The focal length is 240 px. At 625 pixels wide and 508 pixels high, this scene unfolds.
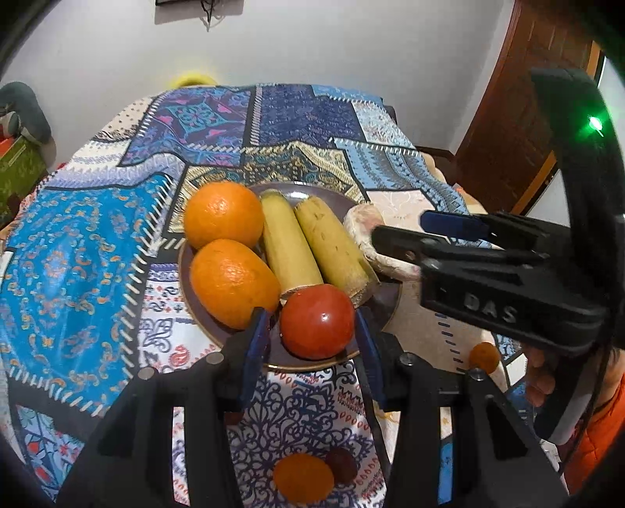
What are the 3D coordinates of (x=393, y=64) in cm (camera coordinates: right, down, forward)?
(48.6, -114.2, 107.6)

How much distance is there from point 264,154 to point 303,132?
0.081m

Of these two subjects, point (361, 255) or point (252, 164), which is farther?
point (252, 164)

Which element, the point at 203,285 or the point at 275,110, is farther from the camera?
the point at 275,110

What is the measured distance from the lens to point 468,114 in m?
1.514

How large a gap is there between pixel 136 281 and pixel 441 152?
2.359 metres

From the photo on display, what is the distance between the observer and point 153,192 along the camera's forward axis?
21.1cm

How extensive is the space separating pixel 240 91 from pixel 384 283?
0.484 m

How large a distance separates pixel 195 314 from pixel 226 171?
0.202 m

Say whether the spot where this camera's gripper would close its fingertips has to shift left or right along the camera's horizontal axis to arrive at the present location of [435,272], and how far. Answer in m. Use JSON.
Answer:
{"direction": "right", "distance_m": 0.045}

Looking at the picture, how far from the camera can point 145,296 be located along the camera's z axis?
0.159 meters

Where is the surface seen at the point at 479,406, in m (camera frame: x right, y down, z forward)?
(0.049, 0.046, 0.047)

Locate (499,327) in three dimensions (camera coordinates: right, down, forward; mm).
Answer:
(65, 26, 63)

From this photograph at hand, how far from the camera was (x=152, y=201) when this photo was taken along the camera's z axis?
0.676 ft

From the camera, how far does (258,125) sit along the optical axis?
1.214 ft

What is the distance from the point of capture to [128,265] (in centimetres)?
16.4

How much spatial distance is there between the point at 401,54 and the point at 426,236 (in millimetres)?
1572

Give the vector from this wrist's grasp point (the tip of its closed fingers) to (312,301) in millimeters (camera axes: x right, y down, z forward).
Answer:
(0, -5, 12)

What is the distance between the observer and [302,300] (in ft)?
0.471

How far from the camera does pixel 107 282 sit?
161mm

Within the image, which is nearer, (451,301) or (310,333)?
(451,301)

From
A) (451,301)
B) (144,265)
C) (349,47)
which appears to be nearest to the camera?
(451,301)

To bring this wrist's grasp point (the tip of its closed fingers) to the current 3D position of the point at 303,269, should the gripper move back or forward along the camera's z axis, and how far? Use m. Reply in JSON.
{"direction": "forward", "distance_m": 0.041}

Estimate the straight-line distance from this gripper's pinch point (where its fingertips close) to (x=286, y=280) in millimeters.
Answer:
42

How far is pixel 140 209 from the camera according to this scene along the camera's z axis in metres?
0.196

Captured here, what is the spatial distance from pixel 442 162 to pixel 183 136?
216.1 centimetres

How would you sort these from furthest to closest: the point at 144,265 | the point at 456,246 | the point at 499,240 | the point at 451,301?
the point at 144,265, the point at 499,240, the point at 456,246, the point at 451,301
